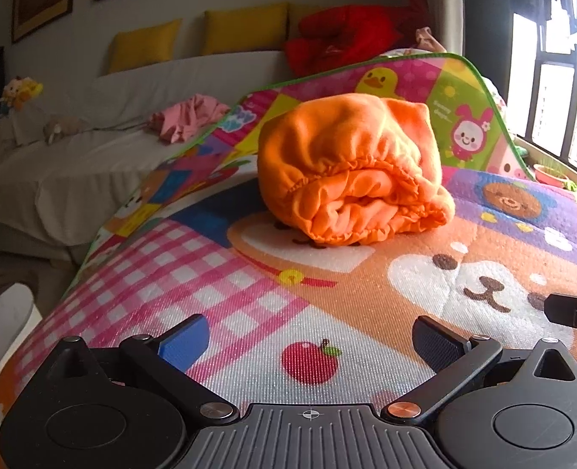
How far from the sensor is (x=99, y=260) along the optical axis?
49.9 centimetres

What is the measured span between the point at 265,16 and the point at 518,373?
1.492m

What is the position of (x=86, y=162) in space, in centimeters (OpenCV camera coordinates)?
(-63.4, -22.7, 83.4)

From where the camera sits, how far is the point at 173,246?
24.7 cm

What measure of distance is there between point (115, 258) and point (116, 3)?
1.776 meters

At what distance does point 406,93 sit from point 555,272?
1.643ft

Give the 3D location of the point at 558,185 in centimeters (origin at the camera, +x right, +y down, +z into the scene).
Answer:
(201.1, -38.1, 172.7)

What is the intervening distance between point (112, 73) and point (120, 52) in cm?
11.8

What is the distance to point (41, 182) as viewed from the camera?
817 mm

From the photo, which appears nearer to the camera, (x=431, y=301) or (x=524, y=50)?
(x=431, y=301)

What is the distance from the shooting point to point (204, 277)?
0.691ft

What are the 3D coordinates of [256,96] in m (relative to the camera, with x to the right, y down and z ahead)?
(-0.089, -0.374, 0.810)

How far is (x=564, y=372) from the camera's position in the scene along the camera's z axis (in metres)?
0.059

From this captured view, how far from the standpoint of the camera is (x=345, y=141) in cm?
23.9

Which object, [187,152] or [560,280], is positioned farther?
[187,152]

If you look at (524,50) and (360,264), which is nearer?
(360,264)

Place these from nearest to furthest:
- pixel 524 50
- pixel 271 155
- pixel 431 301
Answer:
pixel 431 301 < pixel 271 155 < pixel 524 50

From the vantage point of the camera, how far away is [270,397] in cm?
13.7

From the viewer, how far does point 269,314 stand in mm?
186

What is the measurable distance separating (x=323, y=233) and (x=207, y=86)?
3.944 ft

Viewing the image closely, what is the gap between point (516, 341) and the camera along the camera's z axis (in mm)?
152

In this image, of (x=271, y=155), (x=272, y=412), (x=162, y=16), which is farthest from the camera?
(x=162, y=16)

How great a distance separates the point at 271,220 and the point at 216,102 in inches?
35.08
